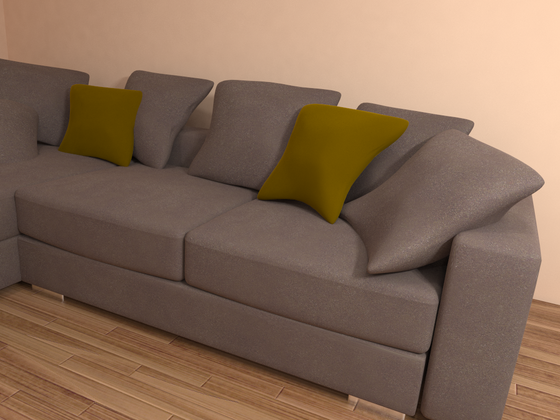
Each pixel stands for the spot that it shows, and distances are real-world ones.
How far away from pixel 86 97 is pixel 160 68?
2.25 feet

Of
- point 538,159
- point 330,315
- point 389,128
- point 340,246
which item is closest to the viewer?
point 330,315

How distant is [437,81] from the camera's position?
9.14ft

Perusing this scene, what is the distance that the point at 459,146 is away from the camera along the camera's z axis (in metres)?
1.85

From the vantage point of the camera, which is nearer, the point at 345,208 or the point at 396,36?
the point at 345,208

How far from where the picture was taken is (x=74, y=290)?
7.74 ft

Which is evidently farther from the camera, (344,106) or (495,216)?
(344,106)

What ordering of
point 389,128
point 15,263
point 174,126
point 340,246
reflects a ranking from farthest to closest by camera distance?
point 174,126, point 15,263, point 389,128, point 340,246

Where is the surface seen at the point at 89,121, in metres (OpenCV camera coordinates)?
(-1.17, -0.54, 2.99)

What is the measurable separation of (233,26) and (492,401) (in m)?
2.66

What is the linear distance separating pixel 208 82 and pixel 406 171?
5.24 feet

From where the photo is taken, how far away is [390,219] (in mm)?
1756

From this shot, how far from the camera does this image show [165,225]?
80.5 inches

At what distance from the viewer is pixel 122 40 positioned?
3.63 metres

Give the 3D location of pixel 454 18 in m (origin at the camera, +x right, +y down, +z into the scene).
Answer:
(0.96, -1.05, 2.67)

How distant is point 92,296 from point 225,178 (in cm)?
91

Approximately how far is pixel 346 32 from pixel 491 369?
2.10 meters

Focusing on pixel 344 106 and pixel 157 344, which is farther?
pixel 344 106

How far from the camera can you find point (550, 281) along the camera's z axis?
280 cm

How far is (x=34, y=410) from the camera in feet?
5.66

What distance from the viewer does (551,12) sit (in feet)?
8.12

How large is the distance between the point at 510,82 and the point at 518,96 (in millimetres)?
88

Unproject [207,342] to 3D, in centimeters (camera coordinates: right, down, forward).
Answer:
(-31, 57, 208)
